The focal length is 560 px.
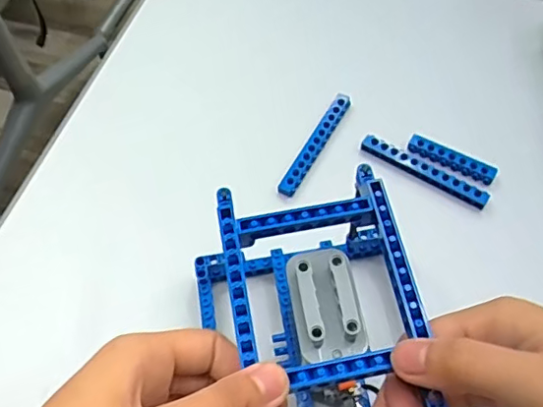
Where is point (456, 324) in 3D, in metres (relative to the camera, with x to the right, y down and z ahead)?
(0.080, 0.052, 0.242)

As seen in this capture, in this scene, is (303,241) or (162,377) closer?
(162,377)

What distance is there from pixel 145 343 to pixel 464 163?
0.271 meters

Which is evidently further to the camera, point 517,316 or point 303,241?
point 303,241

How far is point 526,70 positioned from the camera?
436 millimetres

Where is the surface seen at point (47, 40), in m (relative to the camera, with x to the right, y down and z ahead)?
(-0.563, -0.409, 1.415)

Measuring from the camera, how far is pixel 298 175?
40.0 cm

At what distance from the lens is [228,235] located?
0.260m

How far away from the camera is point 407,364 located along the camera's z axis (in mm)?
221

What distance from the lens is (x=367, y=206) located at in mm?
266

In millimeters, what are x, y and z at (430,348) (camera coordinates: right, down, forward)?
(62, 56, 218)

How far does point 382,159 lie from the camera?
411 mm

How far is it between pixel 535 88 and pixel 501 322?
0.866 feet

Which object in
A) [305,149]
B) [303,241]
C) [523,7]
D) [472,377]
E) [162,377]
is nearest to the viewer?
[472,377]

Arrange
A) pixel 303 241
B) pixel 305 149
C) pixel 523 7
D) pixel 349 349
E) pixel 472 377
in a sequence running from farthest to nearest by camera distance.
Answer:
pixel 523 7
pixel 305 149
pixel 303 241
pixel 349 349
pixel 472 377

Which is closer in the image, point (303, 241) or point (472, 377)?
point (472, 377)

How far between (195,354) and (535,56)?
35.5 centimetres

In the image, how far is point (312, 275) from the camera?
265 millimetres

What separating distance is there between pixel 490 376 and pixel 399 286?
5.6cm

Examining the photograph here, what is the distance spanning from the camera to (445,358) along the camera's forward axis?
210mm

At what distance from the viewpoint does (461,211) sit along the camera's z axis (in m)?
0.393

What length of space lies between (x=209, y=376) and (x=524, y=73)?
341mm

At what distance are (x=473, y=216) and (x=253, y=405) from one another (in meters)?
0.244
